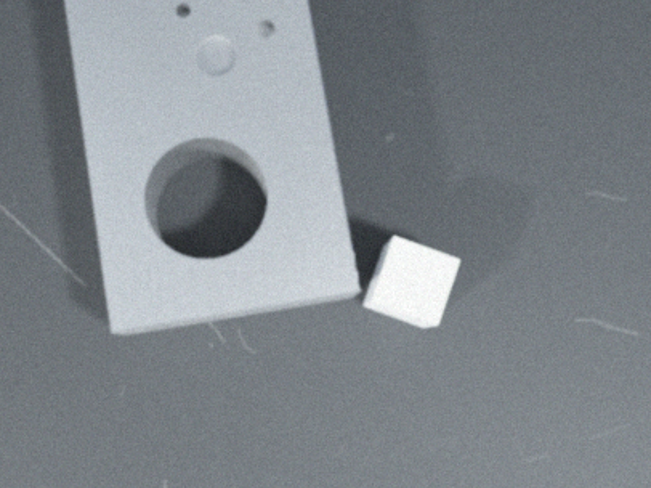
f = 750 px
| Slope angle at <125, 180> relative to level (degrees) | 0 |
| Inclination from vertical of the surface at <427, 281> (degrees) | 90 |
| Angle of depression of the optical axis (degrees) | 81 |
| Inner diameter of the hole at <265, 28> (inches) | 0.3 |
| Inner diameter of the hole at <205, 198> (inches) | 1.9 |
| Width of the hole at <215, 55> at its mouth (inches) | 0.7 |
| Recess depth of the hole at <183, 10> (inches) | 0.3 |
